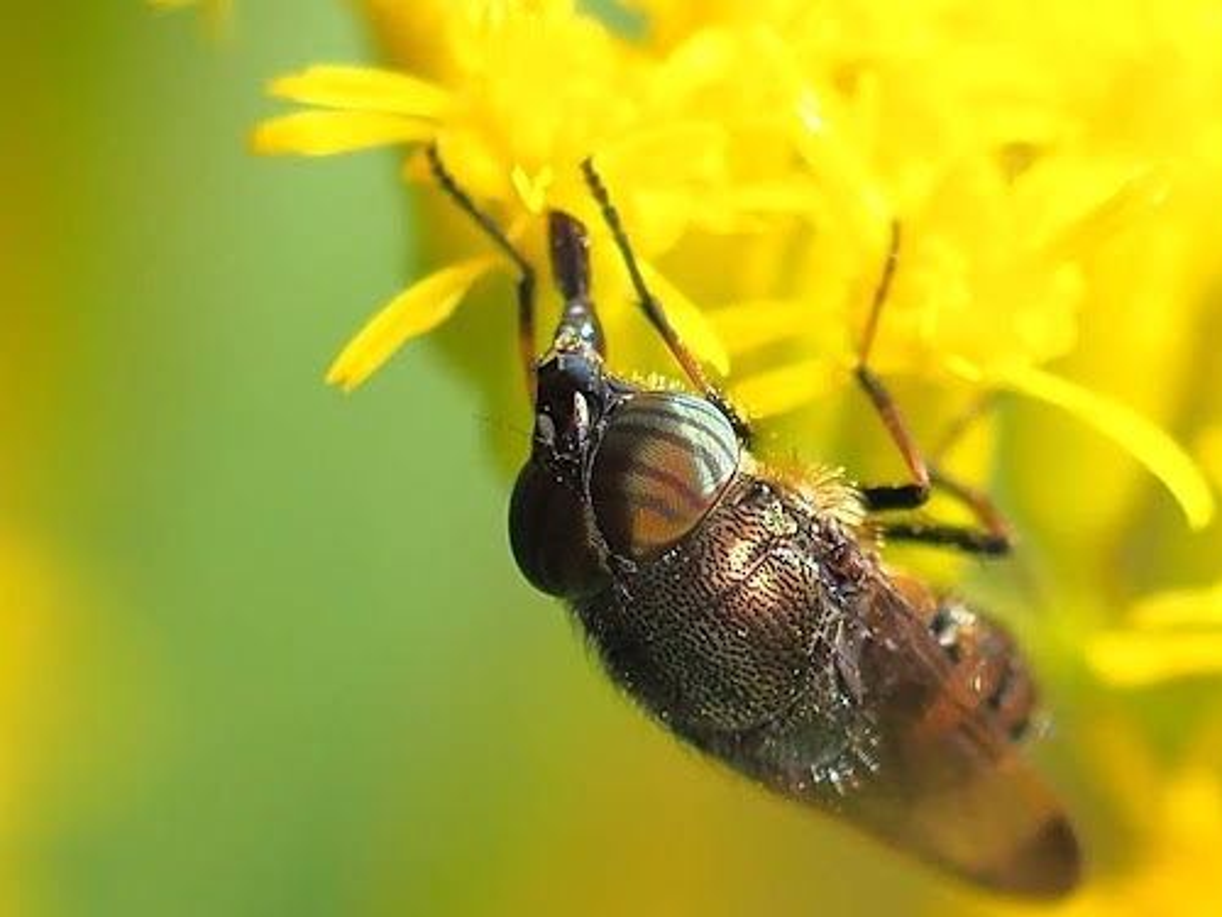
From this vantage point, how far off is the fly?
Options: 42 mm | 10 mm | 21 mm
42 mm
